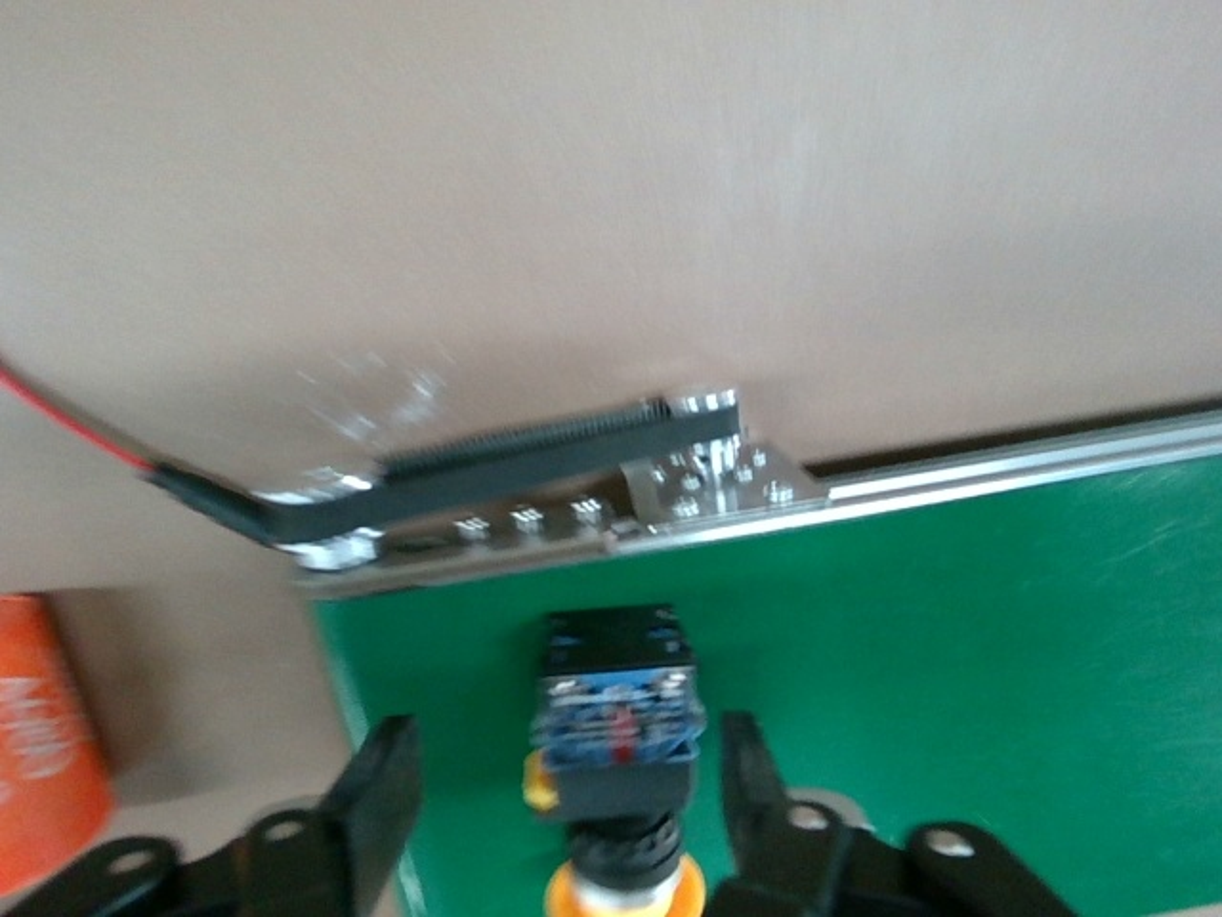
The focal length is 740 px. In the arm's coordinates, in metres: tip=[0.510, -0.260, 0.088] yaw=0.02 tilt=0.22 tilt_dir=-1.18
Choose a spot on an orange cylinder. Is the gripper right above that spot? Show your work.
Orange cylinder: pixel (58, 801)
Going straight down, the gripper lands at: (570, 746)
Gap right in the picture: about -0.160 m
Gap up in the picture: about -0.056 m
Picture right, in the arm's axes = (cos(yaw), sin(yaw)) = (cos(0.02), sin(0.02)) = (1.000, 0.020)
Picture up, in the arm's axes = (-sin(yaw), cos(yaw)) = (-0.020, 1.000)
Move = gap right * picture right + gap up * picture up = -0.160 * (1.000, 0.020) + (-0.056) * (-0.020, 1.000) = (-0.159, -0.059) m
Target = tip + move = (0.510, -0.260) + (-0.159, -0.059) = (0.351, -0.319) m
Distance to move = sqrt((-0.159)^2 + (-0.059)^2) = 0.170 m
Lined up (within 0.02 m)? 0.170 >= 0.02, so no
